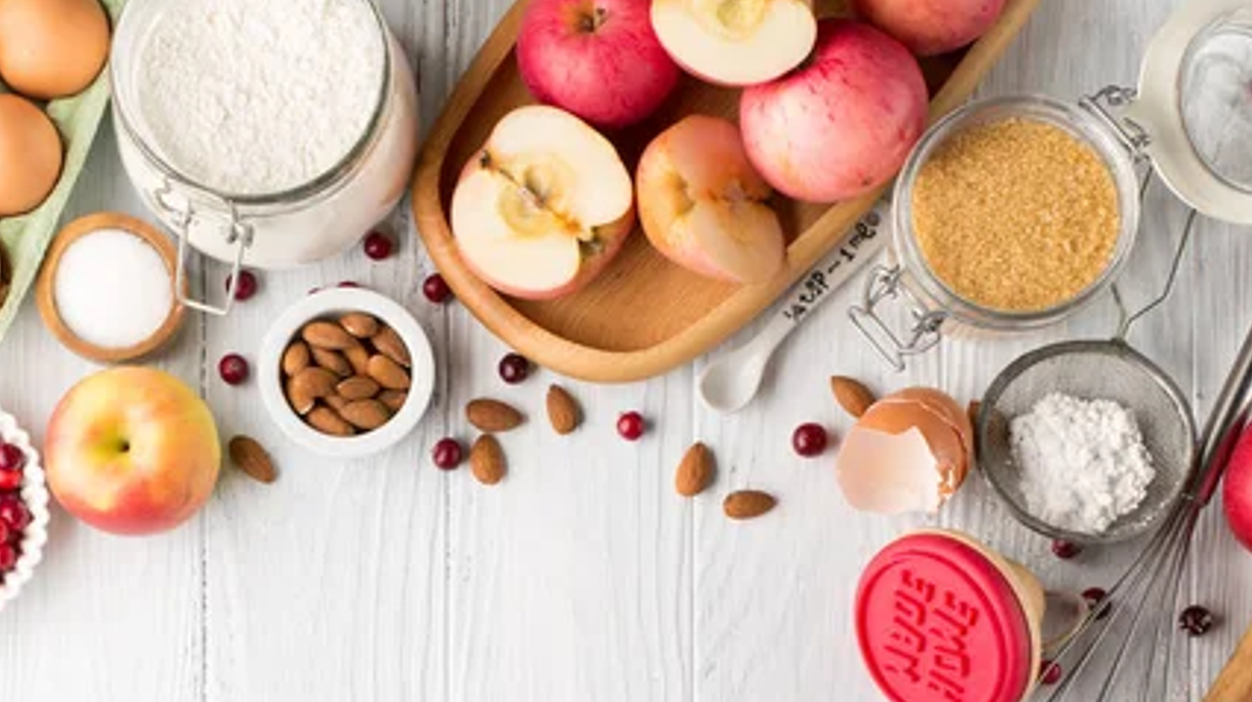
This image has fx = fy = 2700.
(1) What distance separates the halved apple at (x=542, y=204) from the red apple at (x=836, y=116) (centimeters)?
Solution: Measured point to point, the halved apple at (x=542, y=204) and the red apple at (x=836, y=116) are 11.0 centimetres apart.
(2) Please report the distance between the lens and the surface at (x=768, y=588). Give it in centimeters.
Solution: From the viewpoint of this photo, the surface at (x=768, y=588) is 104.1 centimetres away.
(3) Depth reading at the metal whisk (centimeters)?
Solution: The distance between the camera and the metal whisk comes out to 102.7 centimetres.
